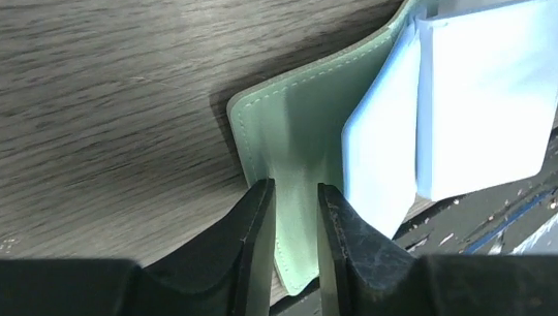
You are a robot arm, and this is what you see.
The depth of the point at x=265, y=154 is 0.142 meters.
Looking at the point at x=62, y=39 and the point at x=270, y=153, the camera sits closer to the point at x=62, y=39.
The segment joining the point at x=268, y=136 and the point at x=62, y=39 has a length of 0.063 meters.
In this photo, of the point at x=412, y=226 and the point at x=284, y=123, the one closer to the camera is the point at x=284, y=123.
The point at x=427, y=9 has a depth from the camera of 0.157 meters.
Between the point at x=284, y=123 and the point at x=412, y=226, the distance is 0.135 meters.
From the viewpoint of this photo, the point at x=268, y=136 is 0.139 meters away.
